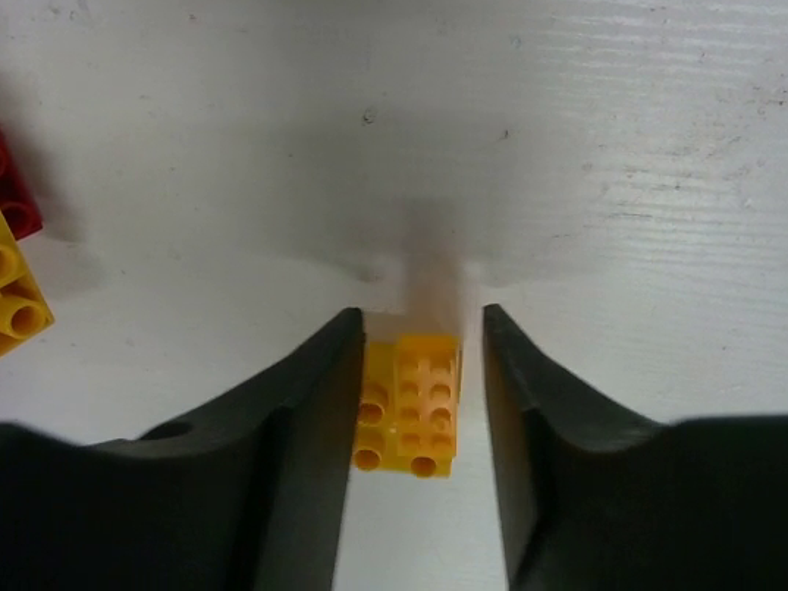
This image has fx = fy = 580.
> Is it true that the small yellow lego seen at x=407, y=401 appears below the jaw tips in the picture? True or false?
True.
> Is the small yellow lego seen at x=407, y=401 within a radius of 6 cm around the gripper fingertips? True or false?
True.
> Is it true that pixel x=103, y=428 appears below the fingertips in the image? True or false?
True.
